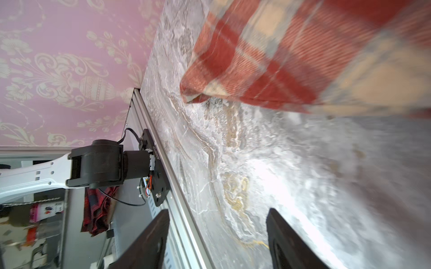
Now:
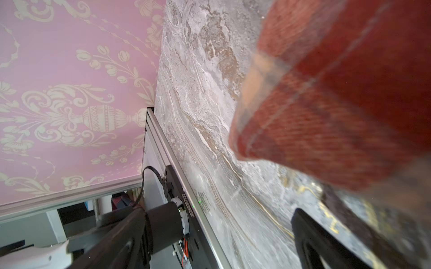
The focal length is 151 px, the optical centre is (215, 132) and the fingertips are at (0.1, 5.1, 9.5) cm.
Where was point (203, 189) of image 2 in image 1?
[168, 137]
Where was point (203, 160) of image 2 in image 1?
[170, 118]
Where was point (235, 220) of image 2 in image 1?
[183, 149]
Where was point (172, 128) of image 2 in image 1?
[153, 100]
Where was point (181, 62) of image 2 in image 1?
[165, 55]
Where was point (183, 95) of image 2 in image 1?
[163, 77]
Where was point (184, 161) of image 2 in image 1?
[158, 122]
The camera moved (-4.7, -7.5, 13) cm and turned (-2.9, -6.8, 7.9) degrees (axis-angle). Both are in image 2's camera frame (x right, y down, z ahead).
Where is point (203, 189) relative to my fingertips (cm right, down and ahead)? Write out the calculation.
In image 1: (168, 137)
Lens distortion: small, but non-square pixels can throw off triangulation
Depth: about 23.1 cm
Right of the camera: about -1.8 cm
Down from the camera: about 8.1 cm
Offset = (right, down, depth) - fingertips = (-1.8, 8.1, 23.1) - (0.1, 5.1, 9.5) = (-1.9, 3.0, 13.6) cm
Between the fingers? no
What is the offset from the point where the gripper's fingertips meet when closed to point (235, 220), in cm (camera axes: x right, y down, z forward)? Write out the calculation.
In image 1: (183, 149)
Lens distortion: small
Without the rotation = (183, 149) rotated by (2.9, 6.8, -7.9) degrees = (203, 144)
Disparity in y = 144 - 220 = -76 px
Pixels from centre = 144 - 132 = 12 px
Depth = (focal length * move down - pixels from centre * move ahead) / disparity = (151 * (-7.5) - 12 * 13) / (-76) = (-1132.5 - 156) / (-76) = -1288.5 / (-76) = 17.0 cm
Right of the camera: about 2.3 cm
Down from the camera: about 9.3 cm
Offset = (right, down, depth) - fingertips = (2.3, 9.3, 17.0) - (0.1, 5.1, 9.5) = (2.2, 4.2, 7.5) cm
Between the fingers? no
